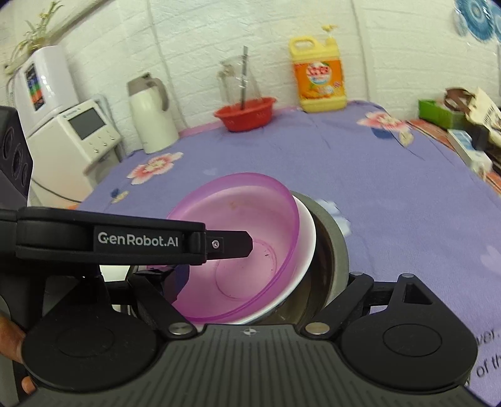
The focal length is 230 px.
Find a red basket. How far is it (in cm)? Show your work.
Position in the image: (256, 115)
Endpoints: (222, 122), (272, 109)
Size in pixels = sqrt((272 - 222)**2 + (122 - 109)**2) = 52 px
Physical size ~ 14.2 cm
Distance = focal length * physical size / size in pixels = 230 * 14.2 / 52 = 62.8 cm
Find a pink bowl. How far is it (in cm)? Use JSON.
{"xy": [253, 202], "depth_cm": 15.1}
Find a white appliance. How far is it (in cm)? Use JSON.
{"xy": [72, 150], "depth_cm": 59.8}
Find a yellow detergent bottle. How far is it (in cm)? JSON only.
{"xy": [317, 62], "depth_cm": 55.5}
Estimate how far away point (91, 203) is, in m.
0.501
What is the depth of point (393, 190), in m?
0.274
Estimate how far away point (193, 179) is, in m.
0.444
